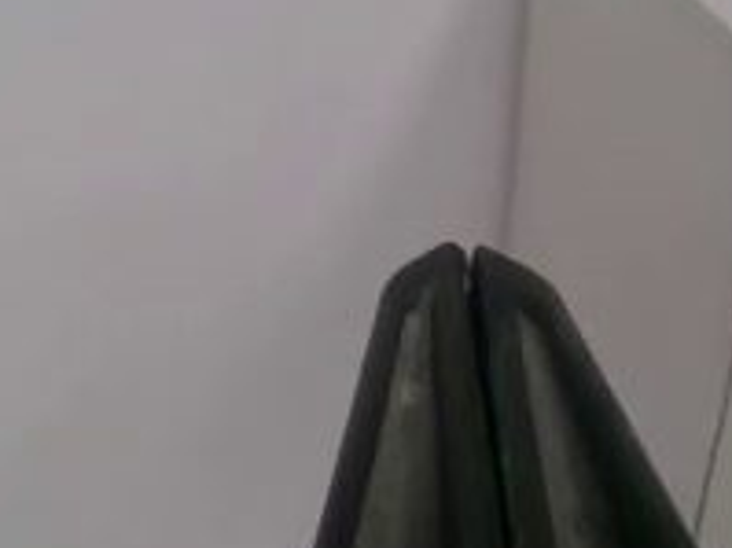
What is the depth value of the point at (538,45)? (Unit: cm)

I'd say 64.2 cm.

am i right that the point at (68,413) is further from camera than the point at (42,57)
Yes or no?

Yes.

Work out how far the point at (594,68) is from the camera's viewpoint. (Unit: cm)

That's 55.7 cm.

How far from the camera would you say the point at (605,159) is? (Unit: cm)

Roughly 55.1 cm.

What's the depth to the point at (248,487)? (Unit: cm)

Looks like 82.3 cm.

